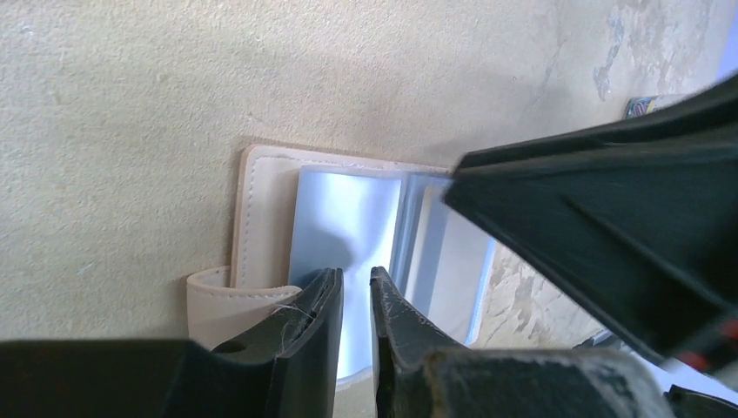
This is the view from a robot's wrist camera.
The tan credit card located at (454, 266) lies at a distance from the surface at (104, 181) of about 0.158 m.
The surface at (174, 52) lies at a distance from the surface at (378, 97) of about 0.075 m.
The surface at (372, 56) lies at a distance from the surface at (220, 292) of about 0.102 m.
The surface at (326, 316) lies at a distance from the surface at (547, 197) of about 0.076 m.
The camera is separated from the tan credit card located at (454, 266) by 0.201 m.
